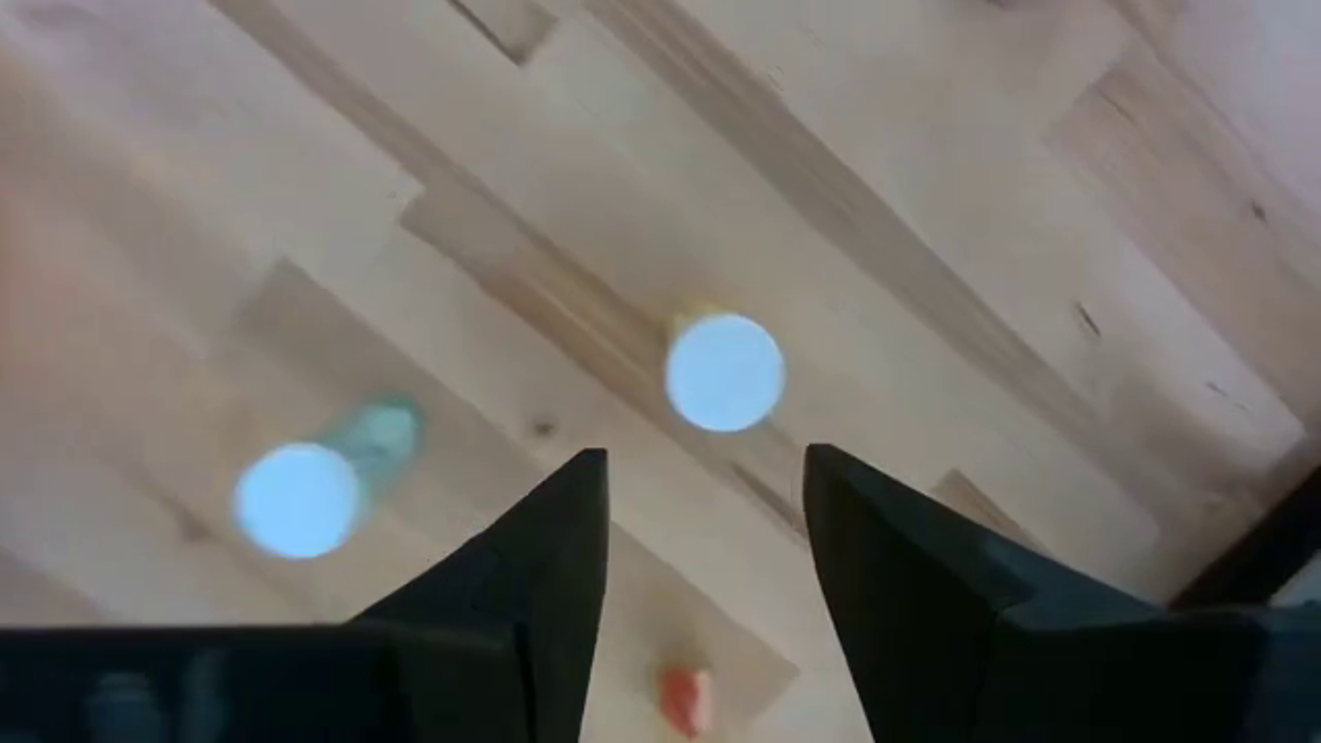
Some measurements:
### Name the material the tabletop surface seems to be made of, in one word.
Wood

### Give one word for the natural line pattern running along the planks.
Grain

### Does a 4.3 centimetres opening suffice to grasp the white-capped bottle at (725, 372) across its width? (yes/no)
yes

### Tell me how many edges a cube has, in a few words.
12 edges

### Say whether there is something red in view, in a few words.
Yes, there is

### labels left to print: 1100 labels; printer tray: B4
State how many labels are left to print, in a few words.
1100 labels

